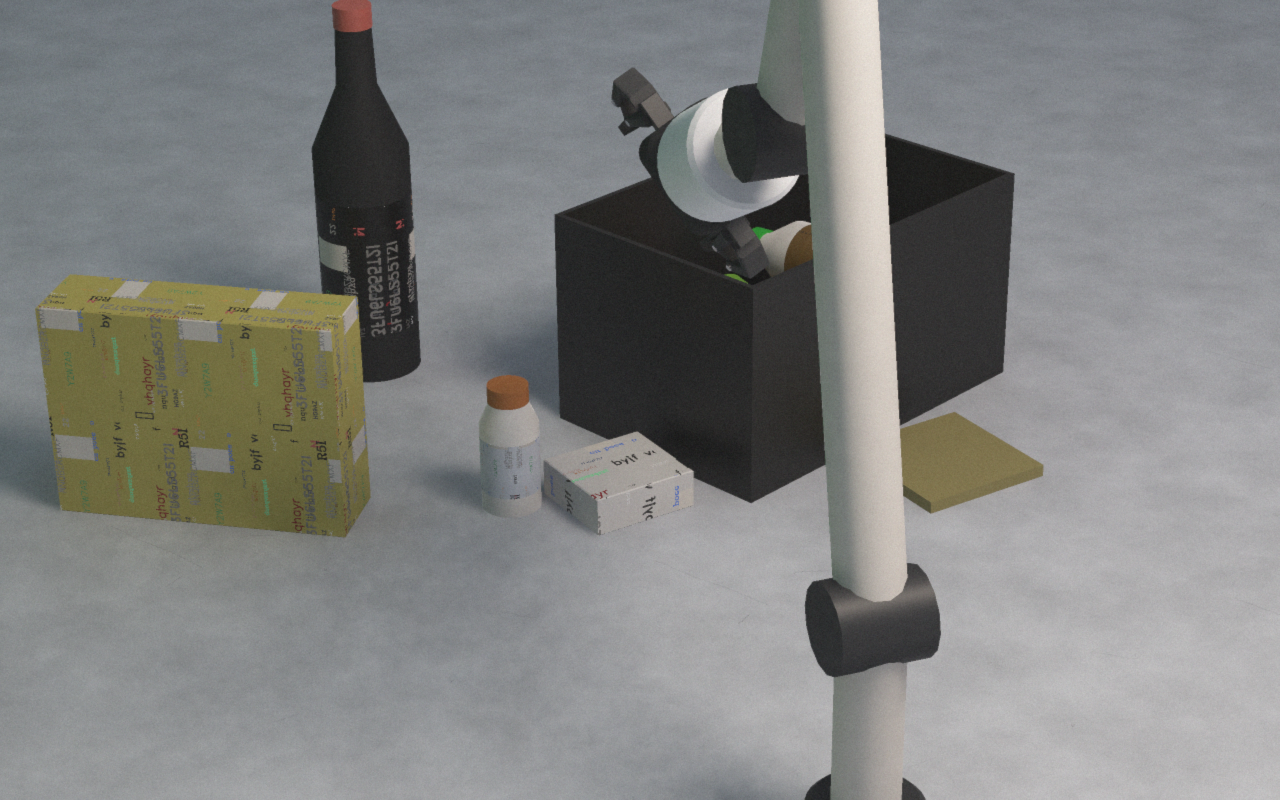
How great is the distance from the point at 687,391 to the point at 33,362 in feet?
1.88

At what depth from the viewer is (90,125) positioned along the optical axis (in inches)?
101.36

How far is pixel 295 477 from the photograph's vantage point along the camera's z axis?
70.79 inches

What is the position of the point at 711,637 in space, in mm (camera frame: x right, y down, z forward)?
(47, 157, 1687)

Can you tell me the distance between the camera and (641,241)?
1976mm

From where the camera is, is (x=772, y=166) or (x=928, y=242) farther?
(x=928, y=242)

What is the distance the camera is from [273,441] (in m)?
1.79

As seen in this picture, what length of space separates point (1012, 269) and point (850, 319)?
2.987ft

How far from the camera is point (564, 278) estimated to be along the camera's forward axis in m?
1.92

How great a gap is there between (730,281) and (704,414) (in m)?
0.12

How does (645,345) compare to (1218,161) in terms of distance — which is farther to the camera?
(1218,161)

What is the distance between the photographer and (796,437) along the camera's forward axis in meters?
1.87

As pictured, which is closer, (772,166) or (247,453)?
(772,166)

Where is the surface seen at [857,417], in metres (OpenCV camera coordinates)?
(0.116, 0.009, 1.357)

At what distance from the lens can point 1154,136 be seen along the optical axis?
8.249ft

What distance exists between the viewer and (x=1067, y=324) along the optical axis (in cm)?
212.2

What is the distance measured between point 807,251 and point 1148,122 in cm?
70.7

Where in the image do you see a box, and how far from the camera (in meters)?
(206, 403), 1.786 meters
